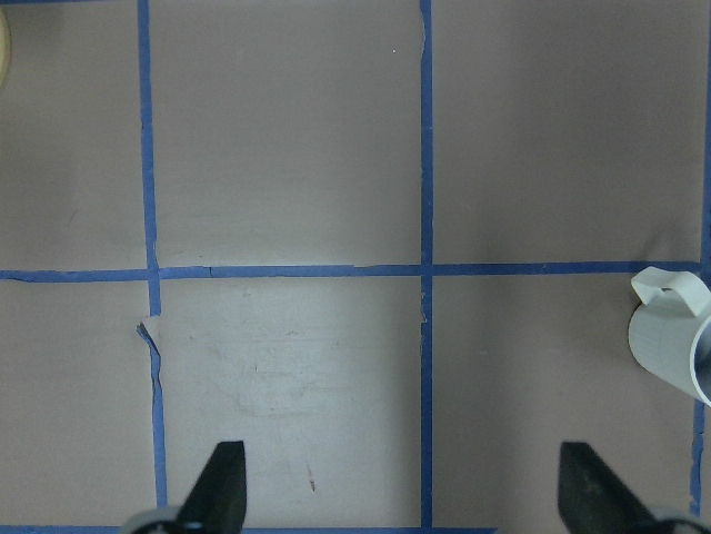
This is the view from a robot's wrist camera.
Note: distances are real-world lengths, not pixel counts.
distance from pixel <327, 240> to pixel <458, 229> is roughly 0.114 meters
The z-distance from the camera to pixel <126, 361> is 0.459 meters.
The camera sees pixel <116, 416> at a depth of 0.463 meters.
By my estimate, pixel <327, 240> is 0.447 meters from the camera.
